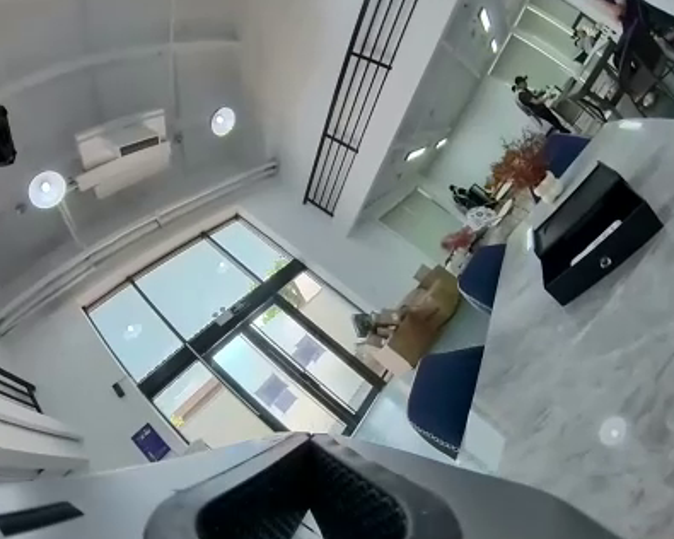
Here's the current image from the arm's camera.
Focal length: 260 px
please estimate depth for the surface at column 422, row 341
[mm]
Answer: It's about 3562 mm away.
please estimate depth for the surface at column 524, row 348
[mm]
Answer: It's about 442 mm away.
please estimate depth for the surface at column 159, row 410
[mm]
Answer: It's about 2609 mm away.
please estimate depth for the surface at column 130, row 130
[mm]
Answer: It's about 2895 mm away.
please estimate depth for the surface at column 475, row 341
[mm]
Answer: It's about 2631 mm away.
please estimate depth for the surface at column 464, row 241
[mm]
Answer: It's about 5643 mm away.
